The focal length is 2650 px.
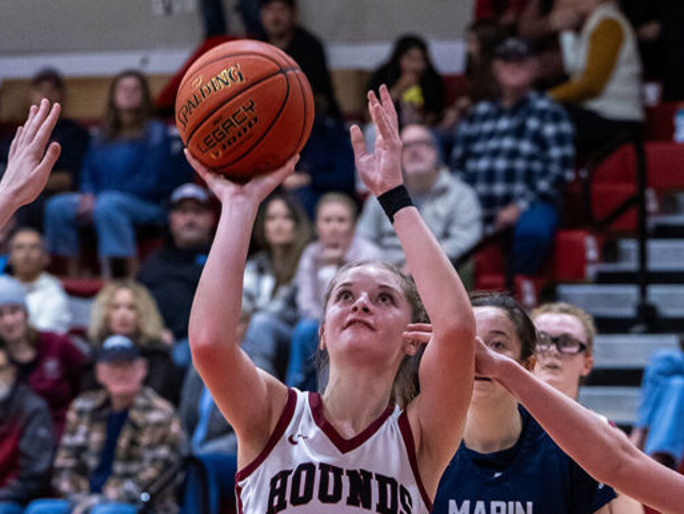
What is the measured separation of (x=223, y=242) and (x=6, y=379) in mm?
8036

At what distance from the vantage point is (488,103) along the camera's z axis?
1502 centimetres

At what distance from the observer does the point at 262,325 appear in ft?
42.4

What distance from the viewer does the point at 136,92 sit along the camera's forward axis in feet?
54.0

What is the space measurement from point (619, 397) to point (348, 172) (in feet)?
11.6

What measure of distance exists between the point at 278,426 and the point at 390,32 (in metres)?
13.6

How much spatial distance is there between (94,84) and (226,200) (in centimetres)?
1421

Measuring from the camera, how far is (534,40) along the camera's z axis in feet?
54.1

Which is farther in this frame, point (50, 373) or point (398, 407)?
point (50, 373)

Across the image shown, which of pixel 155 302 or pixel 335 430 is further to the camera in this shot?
pixel 155 302

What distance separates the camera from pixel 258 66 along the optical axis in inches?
237

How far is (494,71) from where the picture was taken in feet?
49.6

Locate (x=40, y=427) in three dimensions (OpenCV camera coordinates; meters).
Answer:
(-1.48, 0.84, 13.00)

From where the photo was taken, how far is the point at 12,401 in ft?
43.2

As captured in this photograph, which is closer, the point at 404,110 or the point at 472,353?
the point at 472,353

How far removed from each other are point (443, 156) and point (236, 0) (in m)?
3.69

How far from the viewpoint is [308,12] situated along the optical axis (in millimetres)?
19177

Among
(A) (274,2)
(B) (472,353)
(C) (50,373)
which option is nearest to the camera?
(B) (472,353)

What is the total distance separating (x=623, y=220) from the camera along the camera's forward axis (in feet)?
49.2

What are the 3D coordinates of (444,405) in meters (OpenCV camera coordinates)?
(0.21, 0.31, 5.51)

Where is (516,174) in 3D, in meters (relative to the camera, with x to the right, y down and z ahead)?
(0.95, -0.45, 14.35)

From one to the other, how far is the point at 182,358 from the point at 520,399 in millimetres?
8424

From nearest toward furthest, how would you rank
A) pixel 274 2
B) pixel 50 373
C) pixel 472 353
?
pixel 472 353 → pixel 50 373 → pixel 274 2
